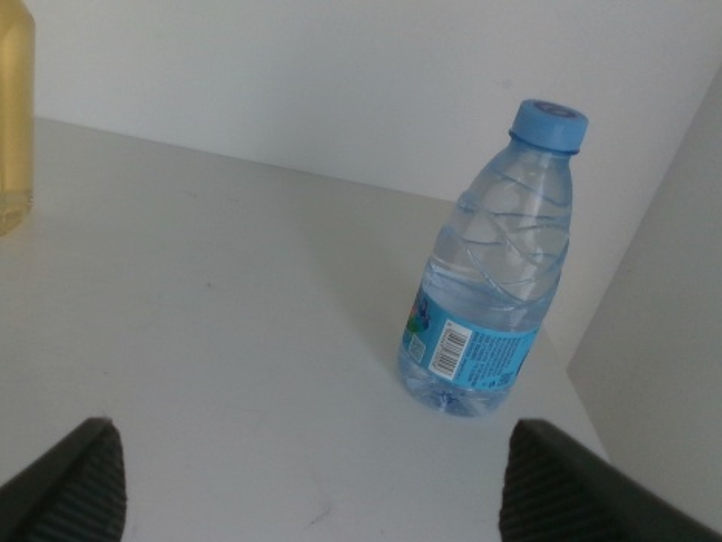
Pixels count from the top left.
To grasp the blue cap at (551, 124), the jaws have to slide right.
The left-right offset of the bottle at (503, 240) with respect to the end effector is 101 millimetres to the right.
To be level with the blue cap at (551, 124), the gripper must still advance 219 millimetres.
